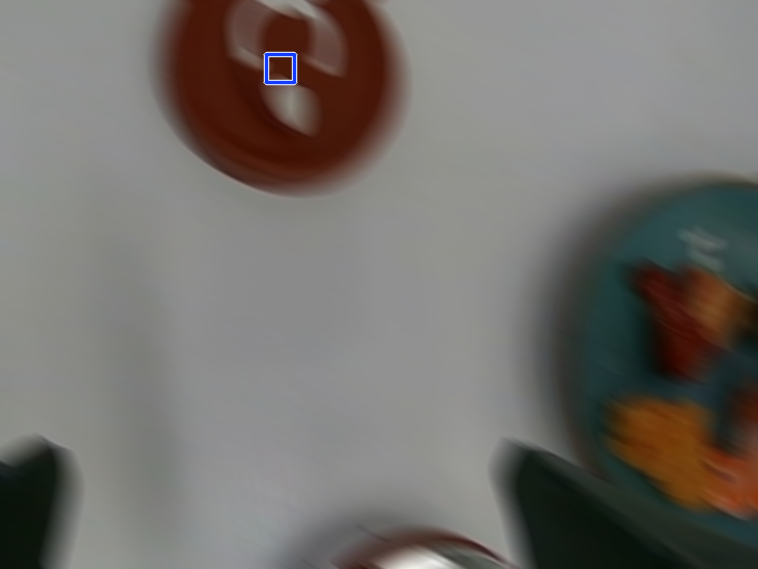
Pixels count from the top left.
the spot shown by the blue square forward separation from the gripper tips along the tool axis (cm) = 26
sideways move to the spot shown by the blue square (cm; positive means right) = -1
